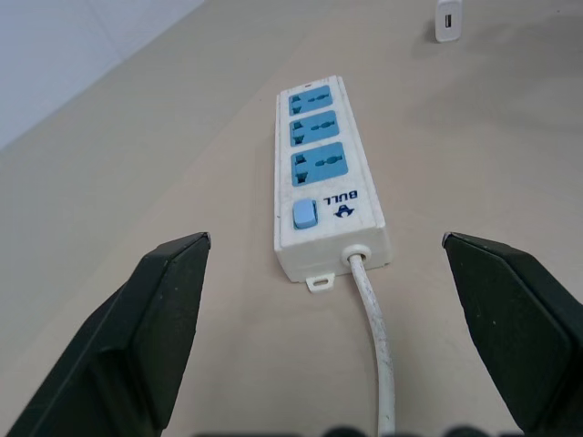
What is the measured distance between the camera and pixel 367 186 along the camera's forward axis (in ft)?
0.611

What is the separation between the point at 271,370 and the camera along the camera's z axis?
17.4 centimetres

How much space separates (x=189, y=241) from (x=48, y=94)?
605 mm

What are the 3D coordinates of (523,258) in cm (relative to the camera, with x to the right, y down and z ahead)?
(4.9, 0.8, 7.5)

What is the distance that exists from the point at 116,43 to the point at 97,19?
0.139 ft

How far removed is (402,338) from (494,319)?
0.303ft

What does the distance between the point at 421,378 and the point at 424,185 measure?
118mm

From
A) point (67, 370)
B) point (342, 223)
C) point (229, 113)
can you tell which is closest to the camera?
point (67, 370)

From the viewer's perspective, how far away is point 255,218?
251mm

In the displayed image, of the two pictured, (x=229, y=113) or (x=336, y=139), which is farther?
(x=229, y=113)

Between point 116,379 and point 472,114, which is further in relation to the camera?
point 472,114

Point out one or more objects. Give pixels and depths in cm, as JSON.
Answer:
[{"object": "blue socket", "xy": [319, 166], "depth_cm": 20.9}]

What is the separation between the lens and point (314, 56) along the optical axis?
394 millimetres

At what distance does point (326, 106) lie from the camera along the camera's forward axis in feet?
0.806

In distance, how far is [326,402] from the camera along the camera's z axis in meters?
0.157

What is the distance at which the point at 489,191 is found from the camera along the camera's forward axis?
0.205m

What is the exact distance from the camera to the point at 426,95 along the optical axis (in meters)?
0.283

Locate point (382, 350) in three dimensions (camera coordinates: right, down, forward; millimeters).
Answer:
(39, 57, 156)
